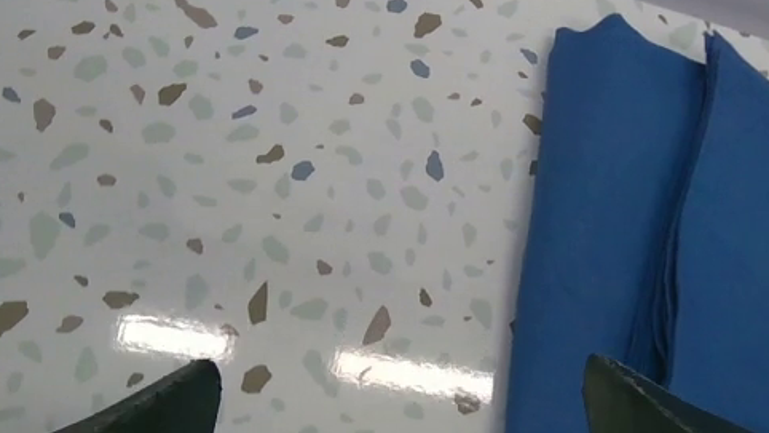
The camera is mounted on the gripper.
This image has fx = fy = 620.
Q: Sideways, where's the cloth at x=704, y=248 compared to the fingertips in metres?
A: right by 0.19
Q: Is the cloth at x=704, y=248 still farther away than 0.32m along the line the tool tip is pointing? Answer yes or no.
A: No
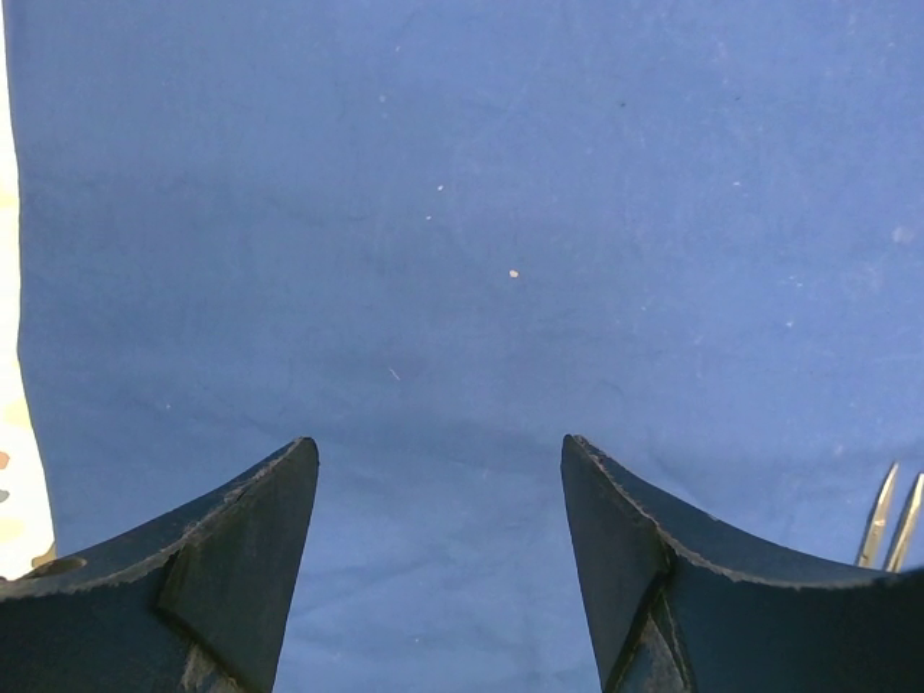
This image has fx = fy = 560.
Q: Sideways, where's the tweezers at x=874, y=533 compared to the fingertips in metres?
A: right by 0.25
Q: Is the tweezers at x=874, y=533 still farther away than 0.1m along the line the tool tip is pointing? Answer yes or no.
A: No
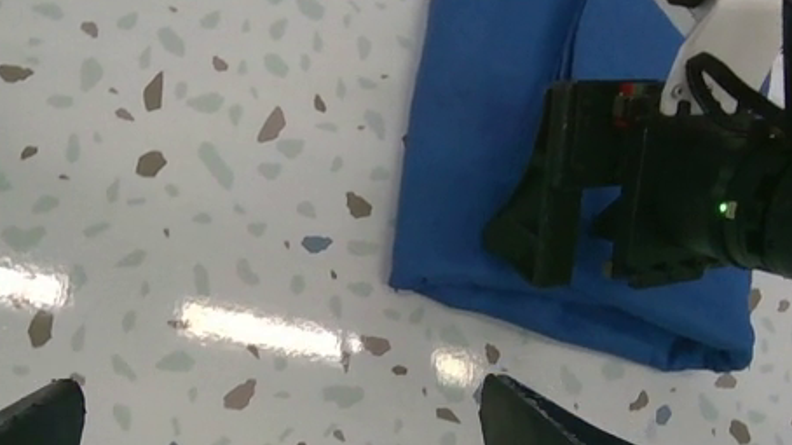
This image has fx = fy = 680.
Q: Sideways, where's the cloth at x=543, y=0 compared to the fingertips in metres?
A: right by 0.16
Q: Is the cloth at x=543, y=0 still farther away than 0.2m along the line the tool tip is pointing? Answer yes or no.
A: Yes
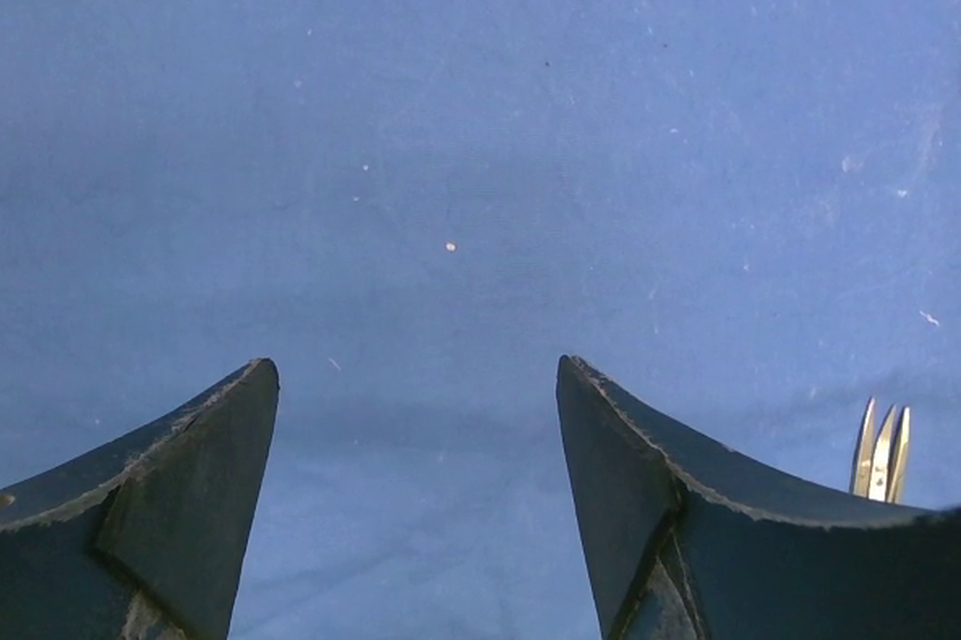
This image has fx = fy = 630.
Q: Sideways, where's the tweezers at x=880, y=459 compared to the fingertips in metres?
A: right by 0.25
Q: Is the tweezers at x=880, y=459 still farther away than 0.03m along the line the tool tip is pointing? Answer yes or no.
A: Yes
